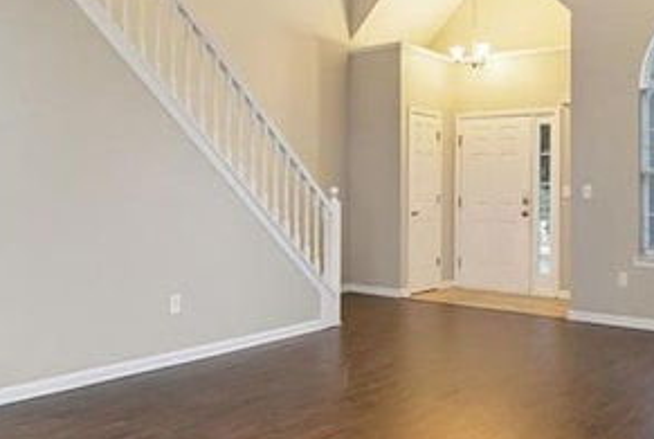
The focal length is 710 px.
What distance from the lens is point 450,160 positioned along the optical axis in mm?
8597

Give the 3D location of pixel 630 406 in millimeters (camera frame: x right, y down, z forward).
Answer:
(1694, 1034, 3993)

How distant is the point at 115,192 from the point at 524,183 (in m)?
5.01

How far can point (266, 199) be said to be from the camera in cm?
579

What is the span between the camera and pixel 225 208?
17.1 ft

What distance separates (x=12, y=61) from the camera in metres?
4.01

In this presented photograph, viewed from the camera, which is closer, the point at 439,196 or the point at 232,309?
the point at 232,309

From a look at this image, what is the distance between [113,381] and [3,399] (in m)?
0.66

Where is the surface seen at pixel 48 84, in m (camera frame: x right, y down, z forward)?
(-1.63, -0.80, 4.17)

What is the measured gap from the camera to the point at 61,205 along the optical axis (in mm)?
4265

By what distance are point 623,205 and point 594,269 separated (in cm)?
61

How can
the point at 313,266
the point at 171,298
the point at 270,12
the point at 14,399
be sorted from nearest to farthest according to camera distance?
the point at 14,399, the point at 171,298, the point at 313,266, the point at 270,12

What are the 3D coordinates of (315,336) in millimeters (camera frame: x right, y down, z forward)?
(-85, 935, 5799)

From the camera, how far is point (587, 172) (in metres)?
6.29

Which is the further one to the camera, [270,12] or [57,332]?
[270,12]

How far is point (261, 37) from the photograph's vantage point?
7218 mm

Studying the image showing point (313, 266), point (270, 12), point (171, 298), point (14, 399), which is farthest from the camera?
point (270, 12)

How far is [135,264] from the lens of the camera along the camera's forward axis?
15.3ft

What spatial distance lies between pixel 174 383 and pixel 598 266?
3837 mm

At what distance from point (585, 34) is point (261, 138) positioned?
3.05 meters

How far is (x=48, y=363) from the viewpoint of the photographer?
4.24 m

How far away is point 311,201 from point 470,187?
9.65 feet

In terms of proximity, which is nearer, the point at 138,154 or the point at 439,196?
the point at 138,154
